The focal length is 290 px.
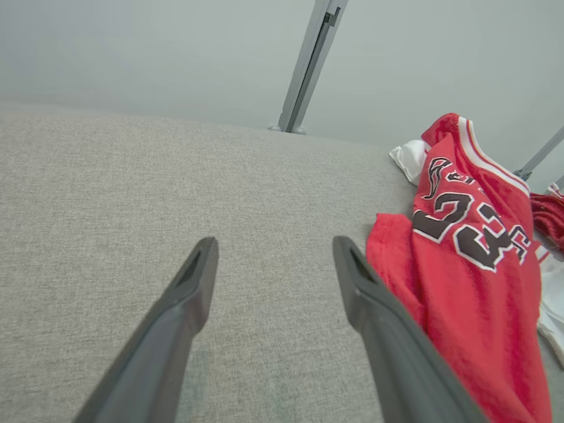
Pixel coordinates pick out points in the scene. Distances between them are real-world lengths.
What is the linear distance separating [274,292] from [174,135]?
0.222 metres

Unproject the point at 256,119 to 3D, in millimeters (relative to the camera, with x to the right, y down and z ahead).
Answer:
(-59, -213, 681)

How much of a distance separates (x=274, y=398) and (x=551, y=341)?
0.255m

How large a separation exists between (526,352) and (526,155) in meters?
1.215

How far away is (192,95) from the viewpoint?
602 millimetres

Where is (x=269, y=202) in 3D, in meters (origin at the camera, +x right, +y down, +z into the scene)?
(-0.011, -0.008, 0.266)

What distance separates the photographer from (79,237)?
0.617 ft

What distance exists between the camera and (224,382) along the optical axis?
0.495ft

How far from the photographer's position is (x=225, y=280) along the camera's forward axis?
0.194 meters

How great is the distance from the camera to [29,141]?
9.84 inches

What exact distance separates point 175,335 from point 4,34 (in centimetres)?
64.4

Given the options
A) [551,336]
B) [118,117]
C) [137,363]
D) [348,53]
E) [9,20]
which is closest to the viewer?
[137,363]

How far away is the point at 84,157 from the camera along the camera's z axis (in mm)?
249

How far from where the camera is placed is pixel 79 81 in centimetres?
52.5

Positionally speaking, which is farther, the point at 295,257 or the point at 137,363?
the point at 295,257

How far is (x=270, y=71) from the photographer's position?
2.019 ft

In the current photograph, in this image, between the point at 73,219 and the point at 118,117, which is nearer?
the point at 73,219

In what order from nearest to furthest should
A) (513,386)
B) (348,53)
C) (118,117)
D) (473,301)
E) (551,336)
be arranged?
(513,386) → (473,301) → (551,336) → (118,117) → (348,53)

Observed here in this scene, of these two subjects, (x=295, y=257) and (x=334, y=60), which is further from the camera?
(x=334, y=60)

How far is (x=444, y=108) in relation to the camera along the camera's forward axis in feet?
2.699

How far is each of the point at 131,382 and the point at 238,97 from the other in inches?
25.37

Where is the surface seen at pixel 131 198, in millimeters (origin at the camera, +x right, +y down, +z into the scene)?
(-118, -10, 225)

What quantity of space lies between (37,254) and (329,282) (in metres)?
0.194
